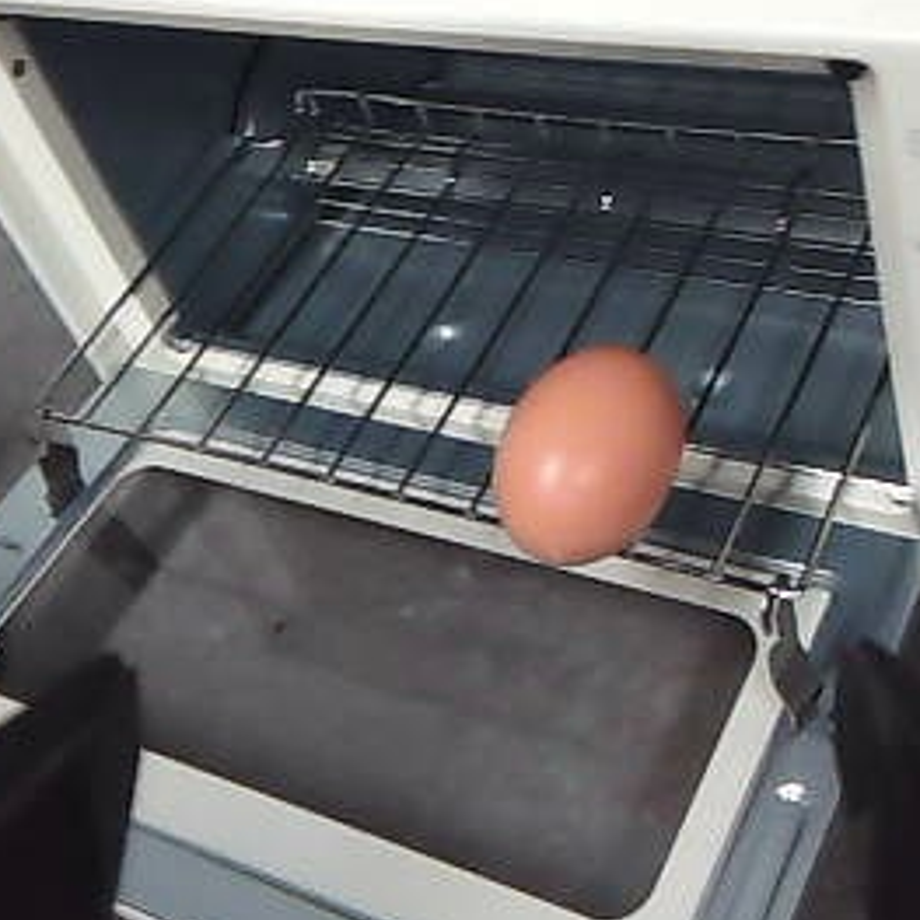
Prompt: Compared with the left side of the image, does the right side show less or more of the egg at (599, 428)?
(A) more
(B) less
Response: A

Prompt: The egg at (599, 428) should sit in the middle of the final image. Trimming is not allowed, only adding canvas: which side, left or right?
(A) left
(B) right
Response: B

